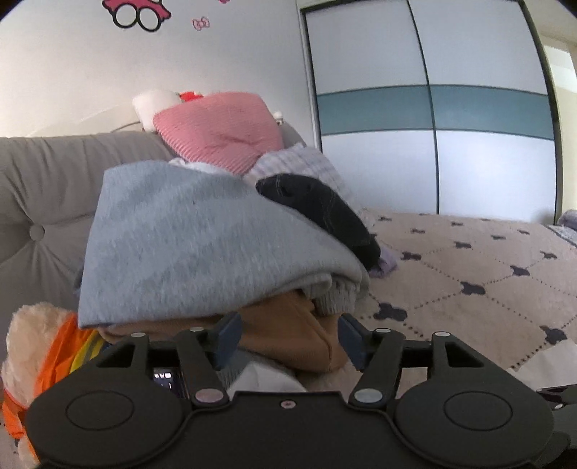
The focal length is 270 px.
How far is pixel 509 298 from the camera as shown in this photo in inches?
15.72

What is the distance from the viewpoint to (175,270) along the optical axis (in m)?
0.195

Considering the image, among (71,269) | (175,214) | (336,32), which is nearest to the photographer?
(175,214)

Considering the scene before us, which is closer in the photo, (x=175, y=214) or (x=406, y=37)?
(x=175, y=214)

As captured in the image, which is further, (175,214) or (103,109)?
(103,109)

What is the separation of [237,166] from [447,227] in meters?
0.771

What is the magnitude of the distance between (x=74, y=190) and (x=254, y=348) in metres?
0.458

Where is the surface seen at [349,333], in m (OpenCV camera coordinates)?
(0.027, 0.036, 0.116)

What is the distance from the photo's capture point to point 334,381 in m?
0.301

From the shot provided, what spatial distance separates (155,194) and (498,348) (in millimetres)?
481

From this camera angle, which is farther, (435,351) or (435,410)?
(435,351)

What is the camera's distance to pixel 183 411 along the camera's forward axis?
5.2 centimetres

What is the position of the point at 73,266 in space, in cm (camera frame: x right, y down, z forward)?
(-36.2, 2.3, 34.4)

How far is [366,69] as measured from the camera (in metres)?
1.449

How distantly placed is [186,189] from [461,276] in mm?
572

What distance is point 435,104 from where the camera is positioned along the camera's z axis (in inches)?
51.90

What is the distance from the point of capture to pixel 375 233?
900mm

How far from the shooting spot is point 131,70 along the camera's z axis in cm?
62.7

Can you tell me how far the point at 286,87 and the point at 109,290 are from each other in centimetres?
162.5

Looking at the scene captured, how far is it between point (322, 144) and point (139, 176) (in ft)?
5.656

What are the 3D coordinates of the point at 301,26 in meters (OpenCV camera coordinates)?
(0.082, -1.679, 1.486)

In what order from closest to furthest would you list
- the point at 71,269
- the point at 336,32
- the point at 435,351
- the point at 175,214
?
1. the point at 435,351
2. the point at 175,214
3. the point at 71,269
4. the point at 336,32

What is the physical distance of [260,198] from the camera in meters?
0.330
